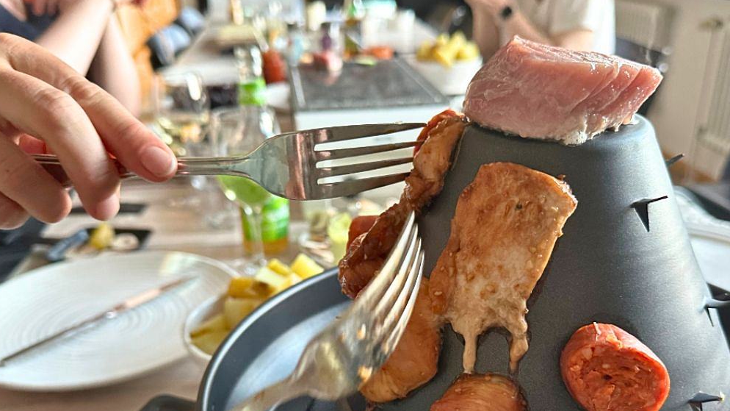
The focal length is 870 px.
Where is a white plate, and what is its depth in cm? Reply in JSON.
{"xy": [82, 301], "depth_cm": 74.5}
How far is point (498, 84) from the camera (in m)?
0.384
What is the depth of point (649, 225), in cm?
38.8
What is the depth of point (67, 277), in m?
0.781
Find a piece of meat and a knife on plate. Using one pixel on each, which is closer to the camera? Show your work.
Piece of meat: pixel (499, 253), depth ≈ 38.3 cm
Knife on plate: pixel (98, 318), depth ≈ 70.4 cm
Depths: 38.3 < 70.4
Closer to the camera: piece of meat
